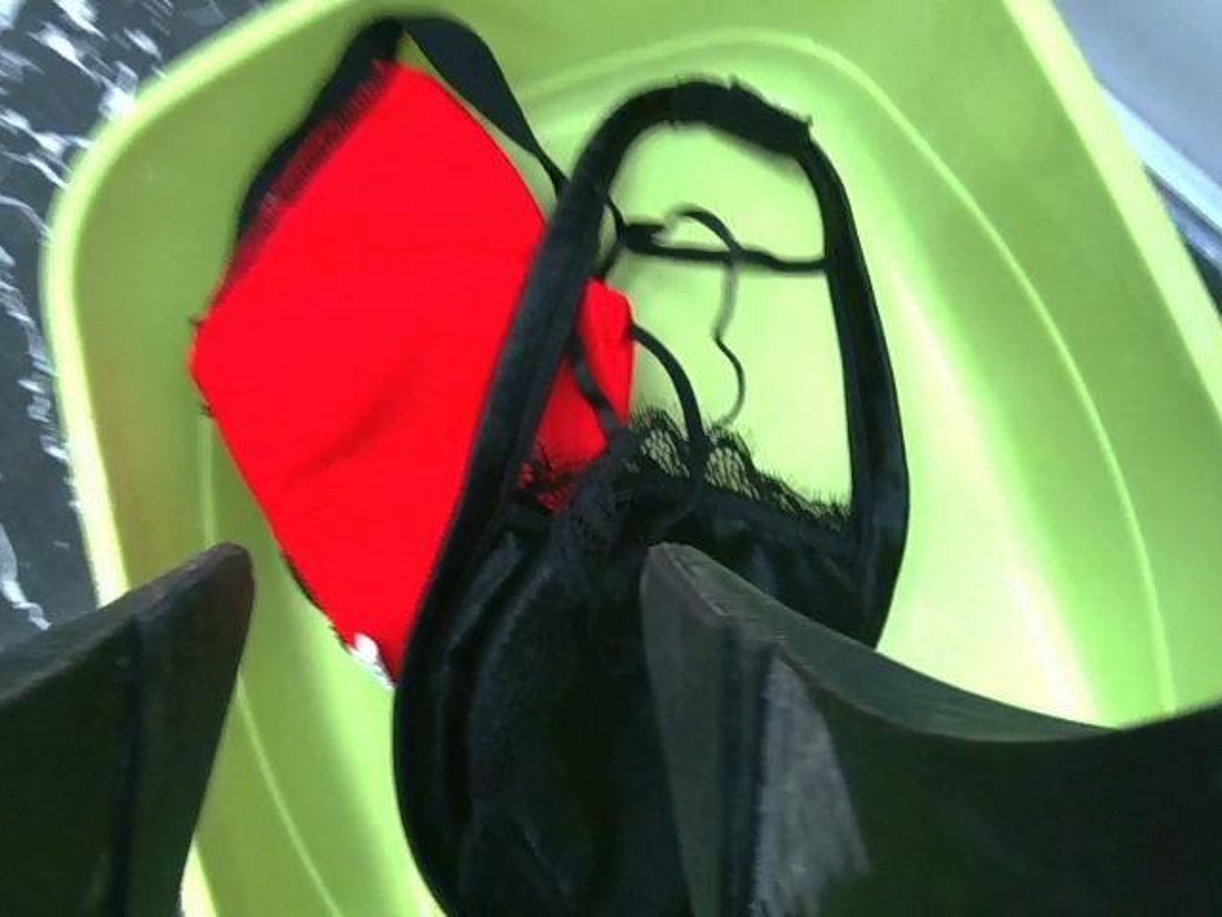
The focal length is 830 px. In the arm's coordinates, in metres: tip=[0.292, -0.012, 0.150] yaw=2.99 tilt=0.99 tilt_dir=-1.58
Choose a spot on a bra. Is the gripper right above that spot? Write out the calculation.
Bra: pixel (421, 339)
Going straight down, the gripper lands at: (513, 558)
Error right in the image ≈ -0.031 m
Error up in the image ≈ 0.065 m
Image right, in the arm's axes = (cos(yaw), sin(yaw)) = (cos(2.99), sin(2.99)) = (-0.989, 0.151)
Image up, in the arm's axes = (-sin(yaw), cos(yaw)) = (-0.151, -0.989)
Move = error right * image right + error up * image up = -0.031 * (-0.989, 0.151) + 0.065 * (-0.151, -0.989) = (0.021, -0.069) m
Target = tip + move = (0.292, -0.012) + (0.021, -0.069) = (0.313, -0.081) m
Length of the move = sqrt(0.021^2 + (-0.069)^2) = 0.072 m
Lined up (within 0.02 m)? 0.072 >= 0.02, so no
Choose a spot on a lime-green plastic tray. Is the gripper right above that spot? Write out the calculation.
Lime-green plastic tray: pixel (1095, 597)
Going straight down, the gripper lands at: (513, 558)
Error right in the image ≈ 0.163 m
Error up in the image ≈ -0.014 m
Image right, in the arm's axes = (cos(yaw), sin(yaw)) = (cos(2.99), sin(2.99)) = (-0.989, 0.151)
Image up, in the arm's axes = (-sin(yaw), cos(yaw)) = (-0.151, -0.989)
Move = error right * image right + error up * image up = 0.163 * (-0.989, 0.151) + (-0.014) * (-0.151, -0.989) = (-0.159, 0.038) m
Target = tip + move = (0.292, -0.012) + (-0.159, 0.038) = (0.133, 0.026) m
Length of the move = sqrt((-0.159)^2 + 0.038^2) = 0.163 m
Lined up (within 0.02 m)? 0.163 >= 0.02, so no
